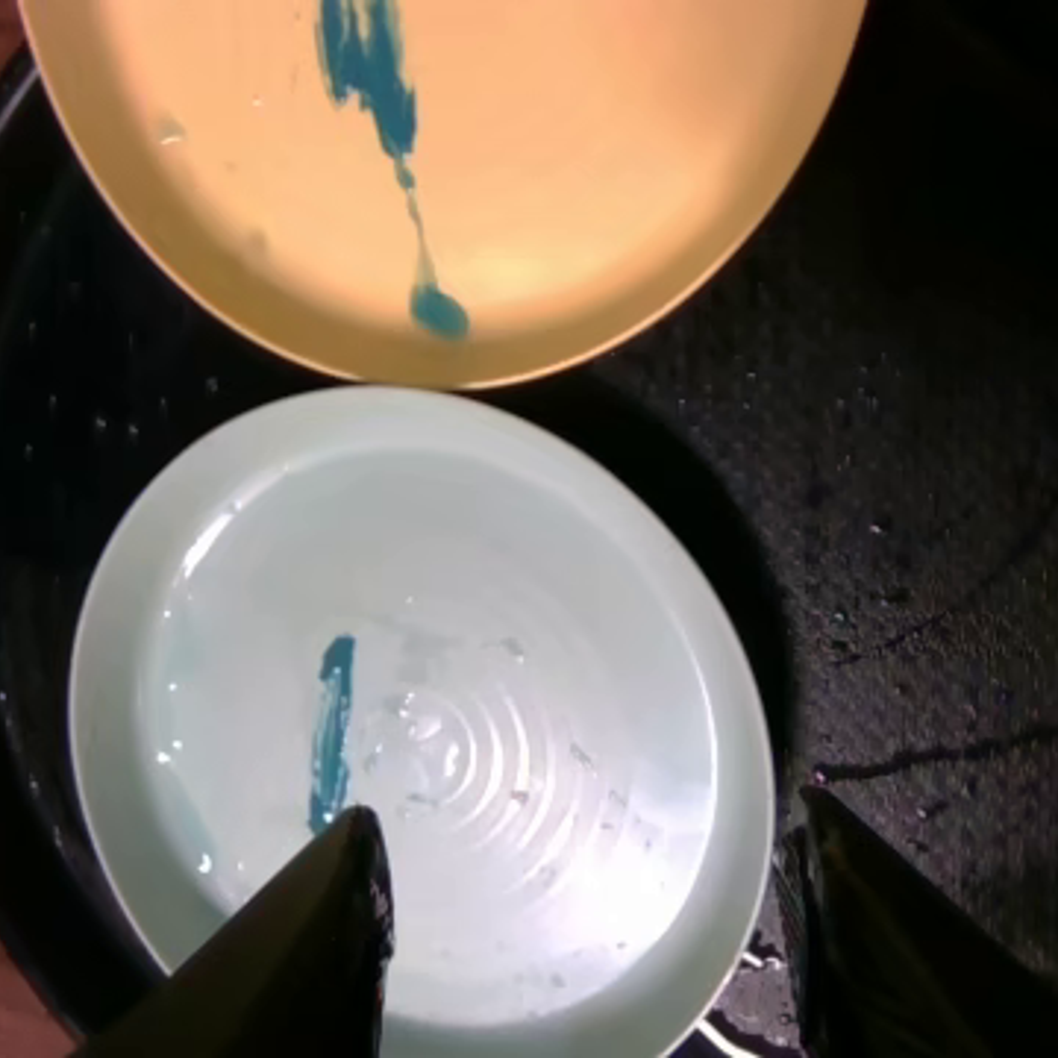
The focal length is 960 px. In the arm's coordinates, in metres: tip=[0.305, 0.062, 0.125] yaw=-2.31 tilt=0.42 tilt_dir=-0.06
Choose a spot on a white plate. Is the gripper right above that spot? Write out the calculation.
White plate: pixel (509, 733)
Spot straight below the gripper: (712, 628)
Error right in the picture ≈ -0.050 m
Error up in the picture ≈ -0.032 m
Picture right, in the arm's axes = (cos(yaw), sin(yaw)) = (cos(-2.31), sin(-2.31)) = (-0.674, -0.739)
Picture up, in the arm's axes = (-sin(yaw), cos(yaw)) = (0.739, -0.674)
Move = error right × picture right + error up × picture up = -0.050 × (-0.674, -0.739) + (-0.032) × (0.739, -0.674) = (0.010, 0.059) m
Target = tip + move = (0.305, 0.062) + (0.010, 0.059) = (0.315, 0.121) m
Length of the move = √(0.010² + 0.059²) = 0.060 m
Lined up (within 0.02 m)? 0.060 ≥ 0.02, so no
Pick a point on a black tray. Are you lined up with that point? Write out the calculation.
Black tray: pixel (1041, 442)
Spot straight below the gripper: (712, 628)
Error right in the picture ≈ 0.067 m
Error up in the picture ≈ 0.042 m
Picture right, in the arm's axes = (cos(yaw), sin(yaw)) = (cos(-2.31), sin(-2.31)) = (-0.674, -0.739)
Picture up, in the arm's axes = (-sin(yaw), cos(yaw)) = (0.739, -0.674)
Move = error right × picture right + error up × picture up = 0.067 × (-0.674, -0.739) + 0.042 × (0.739, -0.674) = (-0.014, -0.078) m
Target = tip + move = (0.305, 0.062) + (-0.014, -0.078) = (0.291, -0.016) m
Length of the move = √((-0.014)² + (-0.078)²) = 0.079 m
Lined up (within 0.02 m)? 0.079 ≥ 0.02, so no
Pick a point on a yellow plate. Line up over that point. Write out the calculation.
Yellow plate: pixel (571, 148)
Spot straight below the gripper: (712, 628)
Error right in the picture ≈ -0.032 m
Error up in the picture ≈ 0.105 m
Picture right, in the arm's axes = (cos(yaw), sin(yaw)) = (cos(-2.31), sin(-2.31)) = (-0.674, -0.739)
Picture up, in the arm's axes = (-sin(yaw), cos(yaw)) = (0.739, -0.674)
Move = error right × picture right + error up × picture up = -0.032 × (-0.674, -0.739) + 0.105 × (0.739, -0.674) = (0.099, -0.047) m
Target = tip + move = (0.305, 0.062) + (0.099, -0.047) = (0.404, 0.015) m
Length of the move = √(0.099² + (-0.047)²) = 0.110 m
Lined up before moving (within 0.02 m)? 0.110 ≥ 0.02, so no
